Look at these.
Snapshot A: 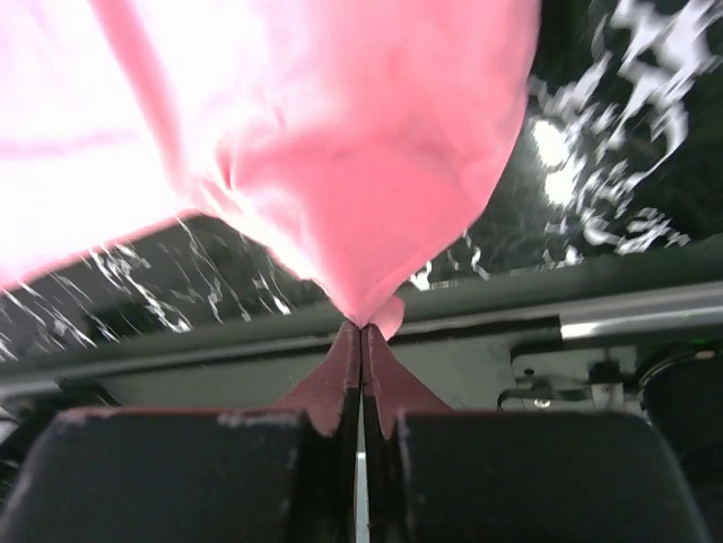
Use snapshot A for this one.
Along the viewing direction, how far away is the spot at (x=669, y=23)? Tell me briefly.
Roughly 16.6 cm from the viewpoint.
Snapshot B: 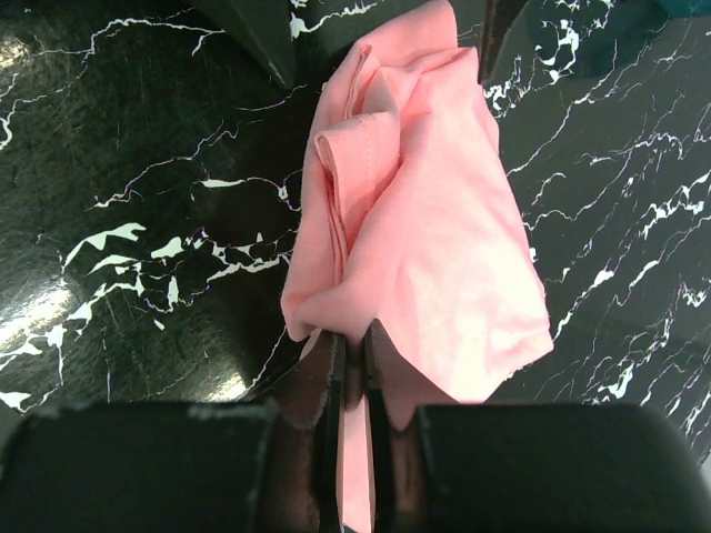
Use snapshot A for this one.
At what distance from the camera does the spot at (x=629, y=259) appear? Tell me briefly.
22.8 cm.
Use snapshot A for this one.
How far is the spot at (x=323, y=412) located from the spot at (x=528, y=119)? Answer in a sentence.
The distance is about 17.4 cm.
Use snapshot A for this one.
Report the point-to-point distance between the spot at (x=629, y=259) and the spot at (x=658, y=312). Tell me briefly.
Roughly 3.9 cm.
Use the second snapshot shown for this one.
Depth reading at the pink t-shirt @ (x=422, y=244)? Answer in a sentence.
It's roughly 23.0 cm from the lens.
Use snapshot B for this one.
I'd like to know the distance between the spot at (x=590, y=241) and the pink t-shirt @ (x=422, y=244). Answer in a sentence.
They're about 19.9 cm apart.
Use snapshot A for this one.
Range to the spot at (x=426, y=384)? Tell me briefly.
Estimated at 31.9 cm.
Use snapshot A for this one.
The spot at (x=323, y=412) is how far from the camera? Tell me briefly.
Depth: 7.7 cm.
